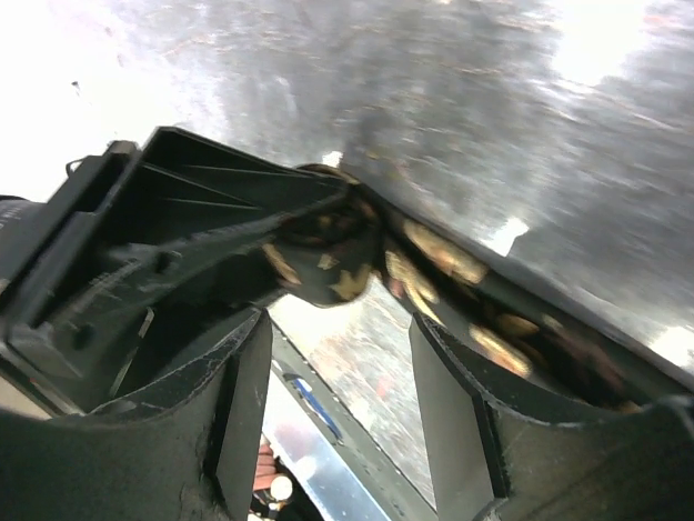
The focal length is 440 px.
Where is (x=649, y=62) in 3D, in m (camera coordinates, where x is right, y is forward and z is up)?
(0.060, 0.086, 0.039)

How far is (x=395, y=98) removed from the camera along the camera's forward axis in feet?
0.478

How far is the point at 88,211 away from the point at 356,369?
0.646ft

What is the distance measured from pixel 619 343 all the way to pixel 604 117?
2.56 inches

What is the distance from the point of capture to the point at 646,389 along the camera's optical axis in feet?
0.385

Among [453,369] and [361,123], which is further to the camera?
[361,123]

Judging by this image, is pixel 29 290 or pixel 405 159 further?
pixel 405 159

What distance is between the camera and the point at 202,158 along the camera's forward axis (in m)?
0.181

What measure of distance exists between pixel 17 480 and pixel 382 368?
0.235 metres

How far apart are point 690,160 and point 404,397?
202mm

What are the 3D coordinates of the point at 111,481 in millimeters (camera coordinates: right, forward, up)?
(-29, 52, -27)

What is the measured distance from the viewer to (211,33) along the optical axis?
0.748 ft

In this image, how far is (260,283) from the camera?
0.633 ft

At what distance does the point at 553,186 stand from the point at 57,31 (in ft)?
2.257

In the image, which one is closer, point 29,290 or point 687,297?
point 687,297

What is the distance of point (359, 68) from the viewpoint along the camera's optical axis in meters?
0.153

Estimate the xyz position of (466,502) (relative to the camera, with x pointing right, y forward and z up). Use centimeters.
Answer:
(2.3, 8.2, -4.6)

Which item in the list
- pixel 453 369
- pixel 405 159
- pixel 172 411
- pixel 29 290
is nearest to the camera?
pixel 172 411

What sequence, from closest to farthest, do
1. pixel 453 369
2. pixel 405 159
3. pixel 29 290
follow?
1. pixel 453 369
2. pixel 29 290
3. pixel 405 159

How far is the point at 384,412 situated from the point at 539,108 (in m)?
0.239

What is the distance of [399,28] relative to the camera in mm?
130

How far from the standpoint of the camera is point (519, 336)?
0.454 ft

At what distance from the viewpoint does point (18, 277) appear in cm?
12.8
